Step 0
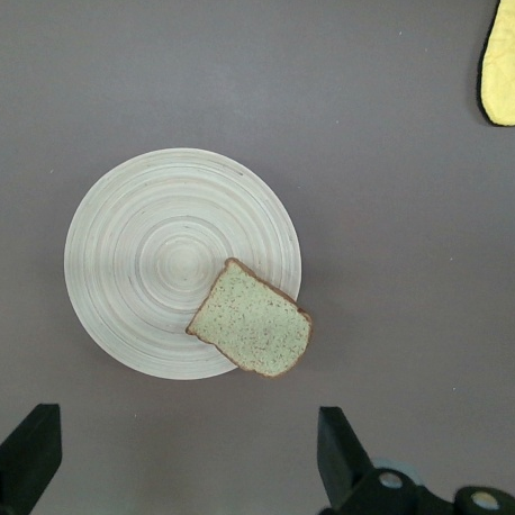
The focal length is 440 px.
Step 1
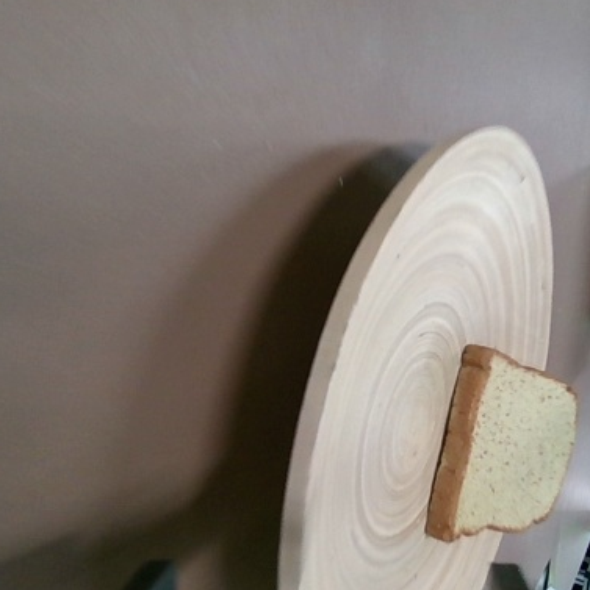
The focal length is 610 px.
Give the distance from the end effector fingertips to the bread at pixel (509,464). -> 23.7 centimeters
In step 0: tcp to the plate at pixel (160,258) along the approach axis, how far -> 41.9 centimeters
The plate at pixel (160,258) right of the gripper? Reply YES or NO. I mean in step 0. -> NO
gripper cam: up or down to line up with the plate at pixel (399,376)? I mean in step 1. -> Up
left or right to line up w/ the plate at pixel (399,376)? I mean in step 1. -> Right
